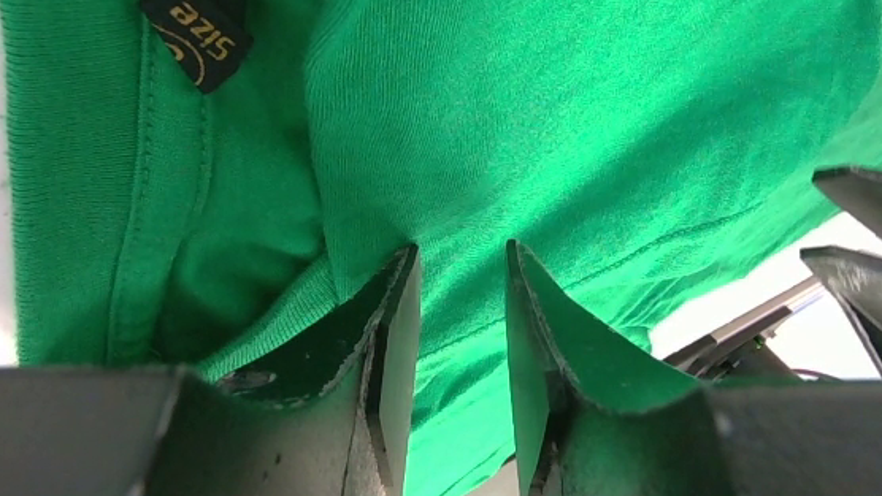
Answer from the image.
How far is the black size tag displaced sideways from the gripper fingers (cm)? Answer in JSON. Count left as positive.
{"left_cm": 3.3}

